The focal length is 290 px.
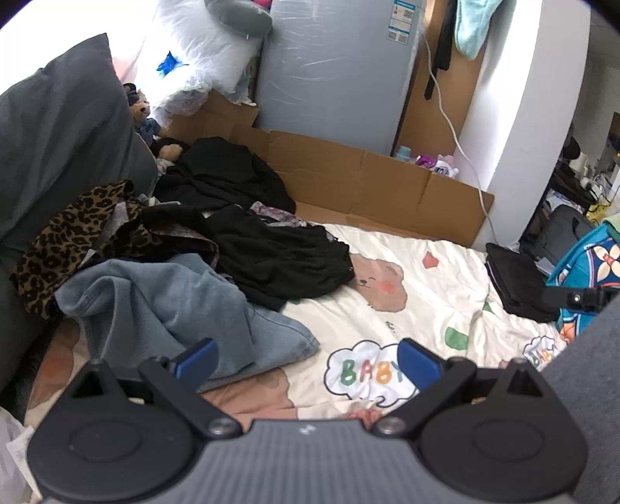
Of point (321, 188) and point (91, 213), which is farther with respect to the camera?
point (321, 188)

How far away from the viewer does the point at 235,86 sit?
687 mm

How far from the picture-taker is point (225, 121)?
2.528 ft

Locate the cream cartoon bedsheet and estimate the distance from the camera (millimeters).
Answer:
(426,310), 607 millimeters

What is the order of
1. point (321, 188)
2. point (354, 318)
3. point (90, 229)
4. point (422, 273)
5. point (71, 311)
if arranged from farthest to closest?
1. point (321, 188)
2. point (422, 273)
3. point (354, 318)
4. point (90, 229)
5. point (71, 311)

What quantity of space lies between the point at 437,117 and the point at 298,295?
0.91m

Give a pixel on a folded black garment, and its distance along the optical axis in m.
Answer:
(519, 283), 0.697 m

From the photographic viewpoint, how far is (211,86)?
662 mm

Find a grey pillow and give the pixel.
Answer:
(61,136)

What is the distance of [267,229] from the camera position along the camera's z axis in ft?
2.11

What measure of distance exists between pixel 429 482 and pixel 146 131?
0.91 m

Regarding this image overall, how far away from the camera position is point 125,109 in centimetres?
48.3

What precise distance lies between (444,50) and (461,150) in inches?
15.81

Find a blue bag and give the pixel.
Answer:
[593, 271]

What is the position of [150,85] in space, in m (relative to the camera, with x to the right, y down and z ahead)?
(-0.470, -0.551, 0.623)

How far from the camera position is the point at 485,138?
2.543 ft

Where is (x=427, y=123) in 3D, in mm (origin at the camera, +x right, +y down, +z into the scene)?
(467, -576, 947)

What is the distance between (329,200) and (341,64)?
0.44 m

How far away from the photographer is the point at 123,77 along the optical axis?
1.680ft

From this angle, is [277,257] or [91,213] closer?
[91,213]

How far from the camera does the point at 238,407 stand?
37.1 centimetres
